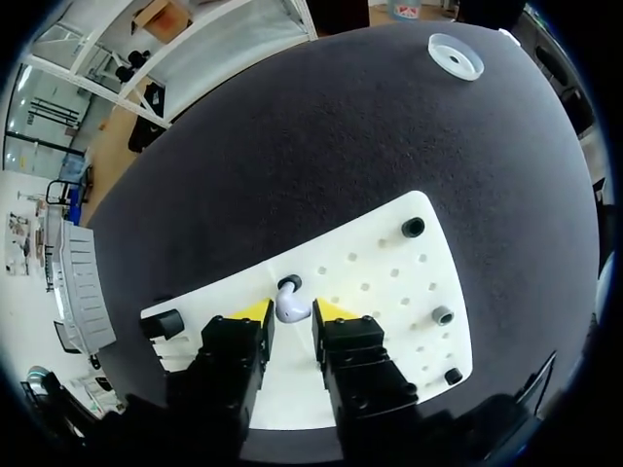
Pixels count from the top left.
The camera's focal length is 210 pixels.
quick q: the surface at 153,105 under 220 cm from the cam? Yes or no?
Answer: yes
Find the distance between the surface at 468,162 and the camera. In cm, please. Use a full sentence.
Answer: Measured from the camera, the surface at 468,162 is 10.8 cm away.
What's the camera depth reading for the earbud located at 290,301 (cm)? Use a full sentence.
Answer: The earbud located at 290,301 appears at a camera distance of 10.2 cm.
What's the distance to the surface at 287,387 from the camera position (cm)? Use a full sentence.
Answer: From the lens, the surface at 287,387 is about 12.5 cm away.
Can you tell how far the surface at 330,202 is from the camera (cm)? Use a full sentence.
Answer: Relative to the camera, the surface at 330,202 sits at a depth of 13.3 cm.
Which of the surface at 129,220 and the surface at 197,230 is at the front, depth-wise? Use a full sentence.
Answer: In this photo, of the surface at 129,220 and the surface at 197,230, the one closer to the camera is the surface at 197,230.
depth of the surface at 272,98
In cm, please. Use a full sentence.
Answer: The distance between the lens and the surface at 272,98 is 15.1 cm.
